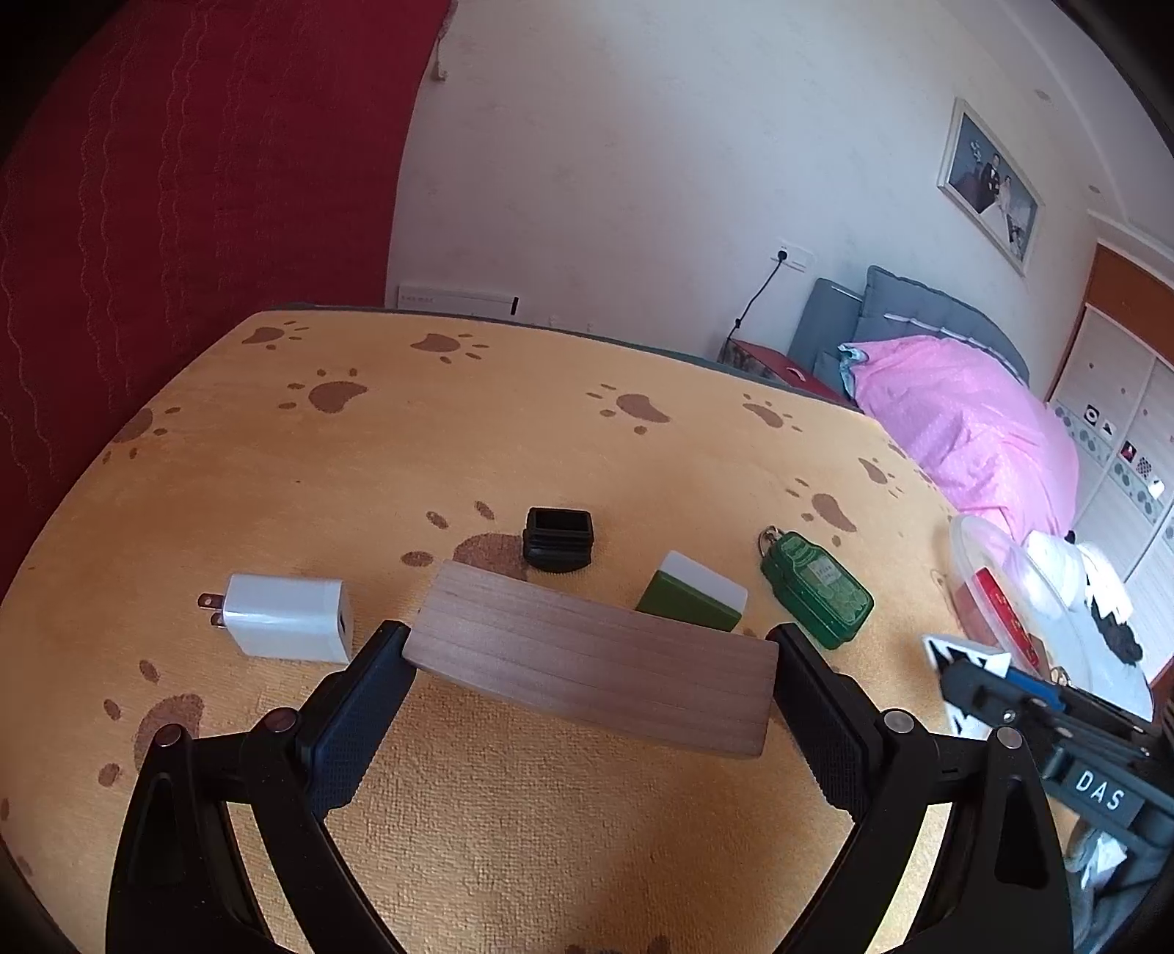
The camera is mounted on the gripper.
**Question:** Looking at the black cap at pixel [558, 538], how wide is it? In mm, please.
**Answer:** About 30 mm

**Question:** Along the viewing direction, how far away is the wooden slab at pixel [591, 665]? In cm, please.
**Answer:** About 10.0 cm

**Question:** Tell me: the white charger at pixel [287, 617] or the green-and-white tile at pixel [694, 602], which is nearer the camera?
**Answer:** The white charger

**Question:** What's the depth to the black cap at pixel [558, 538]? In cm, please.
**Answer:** About 18.6 cm

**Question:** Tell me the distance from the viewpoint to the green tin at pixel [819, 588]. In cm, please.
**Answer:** About 20.3 cm

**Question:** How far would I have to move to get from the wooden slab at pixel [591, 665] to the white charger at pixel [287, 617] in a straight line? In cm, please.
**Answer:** About 9.6 cm

